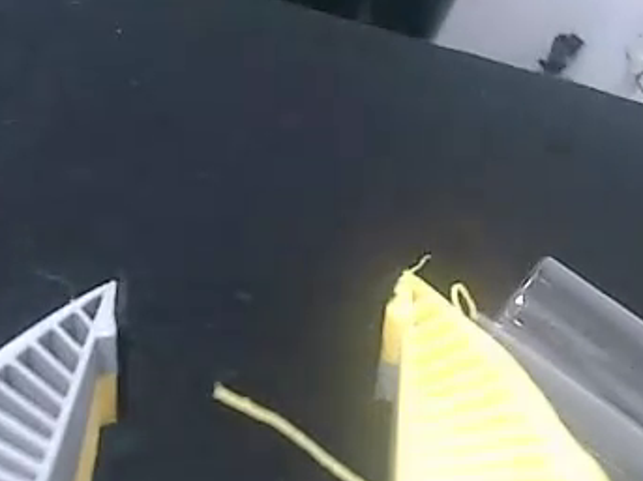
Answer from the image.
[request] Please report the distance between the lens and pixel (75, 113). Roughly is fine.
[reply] around 13in
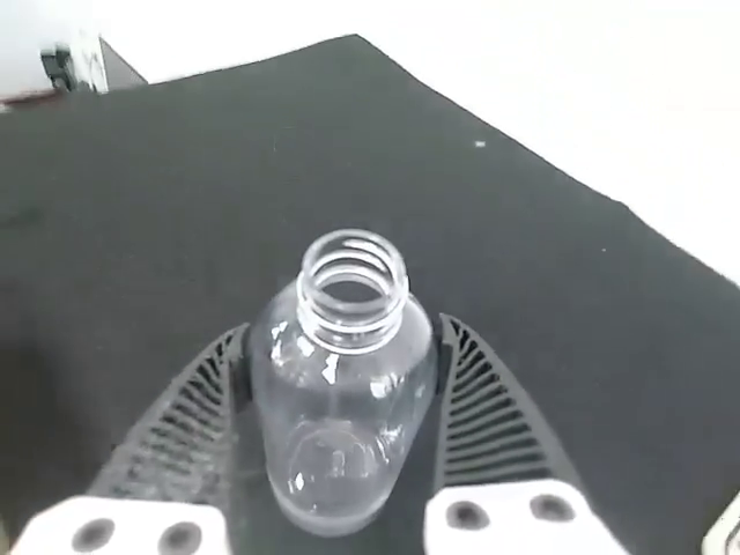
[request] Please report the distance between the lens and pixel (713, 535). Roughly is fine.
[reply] around 8in
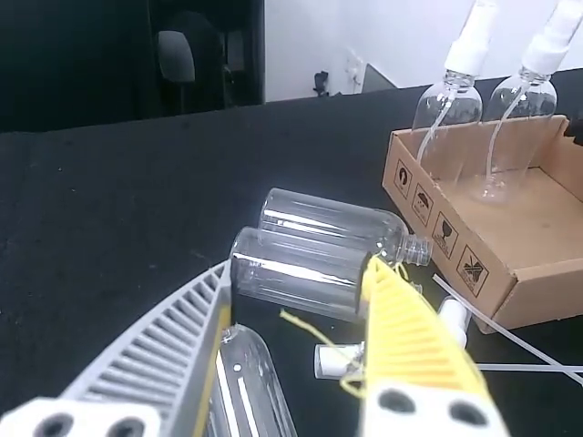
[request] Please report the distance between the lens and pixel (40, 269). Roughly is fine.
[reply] around 12in
